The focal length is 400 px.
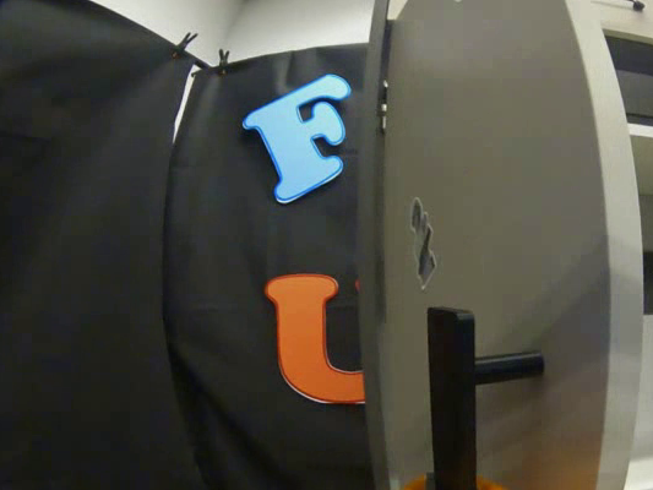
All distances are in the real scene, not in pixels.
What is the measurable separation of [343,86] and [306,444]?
2.738ft

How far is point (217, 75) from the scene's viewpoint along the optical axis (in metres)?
0.92

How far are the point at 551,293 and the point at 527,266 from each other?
1.7 centimetres

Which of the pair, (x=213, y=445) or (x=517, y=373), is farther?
(x=213, y=445)

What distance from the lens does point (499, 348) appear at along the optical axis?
13.4cm

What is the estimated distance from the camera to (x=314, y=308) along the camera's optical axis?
717 millimetres

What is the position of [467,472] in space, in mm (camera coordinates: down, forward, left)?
(78, 94, -38)

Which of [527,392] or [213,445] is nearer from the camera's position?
[527,392]

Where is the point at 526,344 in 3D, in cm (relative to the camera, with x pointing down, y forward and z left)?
(3.9, 11.9, -6.9)

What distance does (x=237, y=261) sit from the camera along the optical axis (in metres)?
0.78

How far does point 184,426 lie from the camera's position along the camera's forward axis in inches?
28.97

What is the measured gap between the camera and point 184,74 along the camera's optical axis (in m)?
0.88

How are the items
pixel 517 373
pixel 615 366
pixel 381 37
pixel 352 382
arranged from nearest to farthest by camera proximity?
pixel 615 366
pixel 517 373
pixel 381 37
pixel 352 382

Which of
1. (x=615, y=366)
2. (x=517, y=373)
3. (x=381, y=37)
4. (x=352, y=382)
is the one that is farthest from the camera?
(x=352, y=382)

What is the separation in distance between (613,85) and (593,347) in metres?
0.10

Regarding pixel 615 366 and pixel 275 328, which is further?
pixel 275 328

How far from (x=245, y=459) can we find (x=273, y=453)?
0.07 metres

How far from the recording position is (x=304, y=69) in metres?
0.86

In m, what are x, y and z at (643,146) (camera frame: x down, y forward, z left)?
(-0.121, 0.264, -0.274)

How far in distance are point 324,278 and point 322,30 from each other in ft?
2.49

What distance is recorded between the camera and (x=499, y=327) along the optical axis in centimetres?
13.6

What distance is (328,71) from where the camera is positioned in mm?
836

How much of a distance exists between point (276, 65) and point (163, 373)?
820mm
